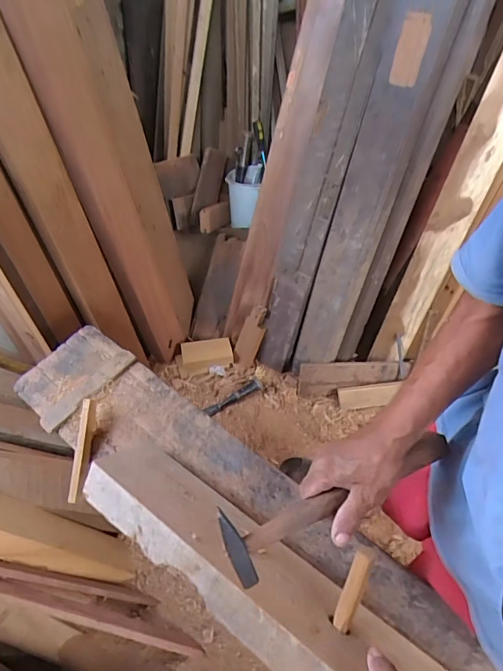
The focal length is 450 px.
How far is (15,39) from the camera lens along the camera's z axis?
76.9cm

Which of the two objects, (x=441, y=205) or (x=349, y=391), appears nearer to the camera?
(x=441, y=205)

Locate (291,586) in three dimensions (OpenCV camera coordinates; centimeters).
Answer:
(4.9, 30.5, 54.4)

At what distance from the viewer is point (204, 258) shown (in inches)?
60.31

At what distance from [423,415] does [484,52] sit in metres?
1.39

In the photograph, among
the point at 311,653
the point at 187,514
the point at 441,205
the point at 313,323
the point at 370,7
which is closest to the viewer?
the point at 311,653

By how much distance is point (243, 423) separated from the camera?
4.504 feet

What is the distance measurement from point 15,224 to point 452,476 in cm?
92.5

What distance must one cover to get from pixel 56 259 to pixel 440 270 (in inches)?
39.95

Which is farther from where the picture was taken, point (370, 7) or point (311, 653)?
point (370, 7)

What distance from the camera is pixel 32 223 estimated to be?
96.7cm

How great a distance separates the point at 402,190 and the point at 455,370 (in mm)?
809

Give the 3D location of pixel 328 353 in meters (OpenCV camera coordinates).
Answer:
(0.238, 0.054, 1.389)

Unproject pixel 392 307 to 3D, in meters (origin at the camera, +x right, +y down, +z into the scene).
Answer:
(0.430, -0.086, 1.360)

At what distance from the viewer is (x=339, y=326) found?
4.452 ft

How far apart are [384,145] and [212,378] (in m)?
0.83

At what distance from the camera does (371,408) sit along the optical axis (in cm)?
141.3

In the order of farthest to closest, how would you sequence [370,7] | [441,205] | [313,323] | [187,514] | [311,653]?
1. [313,323]
2. [441,205]
3. [370,7]
4. [187,514]
5. [311,653]

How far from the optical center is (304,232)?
1.24 meters

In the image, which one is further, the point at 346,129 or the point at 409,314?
the point at 409,314

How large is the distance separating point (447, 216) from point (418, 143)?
230 mm

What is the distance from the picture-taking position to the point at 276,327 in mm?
1437

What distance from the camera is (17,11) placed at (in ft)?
2.42
